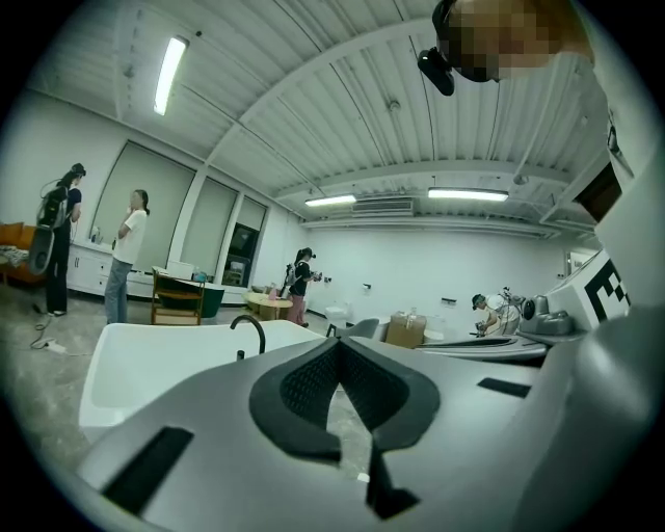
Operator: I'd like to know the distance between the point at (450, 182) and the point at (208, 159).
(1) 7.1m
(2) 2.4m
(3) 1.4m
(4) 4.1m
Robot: (4) 4.1m
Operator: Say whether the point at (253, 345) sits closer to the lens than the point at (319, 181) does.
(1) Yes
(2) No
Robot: (1) Yes
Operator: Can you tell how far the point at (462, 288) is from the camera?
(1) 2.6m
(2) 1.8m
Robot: (1) 2.6m
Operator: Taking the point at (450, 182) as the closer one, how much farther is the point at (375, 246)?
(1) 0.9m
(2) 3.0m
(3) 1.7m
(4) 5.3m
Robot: (3) 1.7m
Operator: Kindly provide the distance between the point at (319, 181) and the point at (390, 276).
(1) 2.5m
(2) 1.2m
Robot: (1) 2.5m
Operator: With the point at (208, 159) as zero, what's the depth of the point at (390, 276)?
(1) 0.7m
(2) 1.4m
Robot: (2) 1.4m
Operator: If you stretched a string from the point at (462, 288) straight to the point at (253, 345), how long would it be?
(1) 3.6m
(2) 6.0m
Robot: (1) 3.6m
